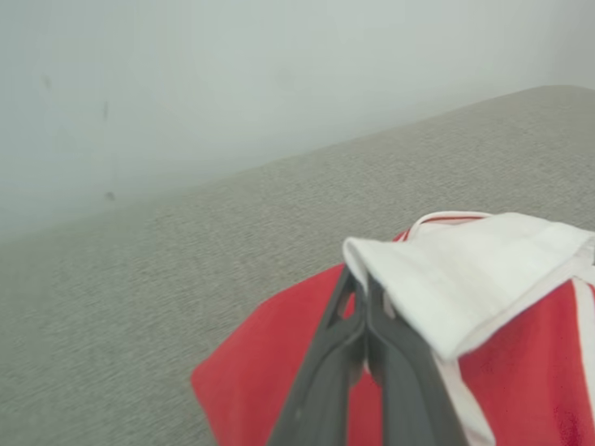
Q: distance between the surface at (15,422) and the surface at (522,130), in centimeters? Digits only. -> 43.0
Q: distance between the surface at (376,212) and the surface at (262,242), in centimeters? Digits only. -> 8.3
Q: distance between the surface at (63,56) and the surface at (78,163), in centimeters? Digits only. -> 9.8
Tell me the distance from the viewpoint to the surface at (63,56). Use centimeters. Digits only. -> 34.5
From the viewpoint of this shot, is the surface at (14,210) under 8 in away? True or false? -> False.
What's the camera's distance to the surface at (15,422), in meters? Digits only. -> 0.187
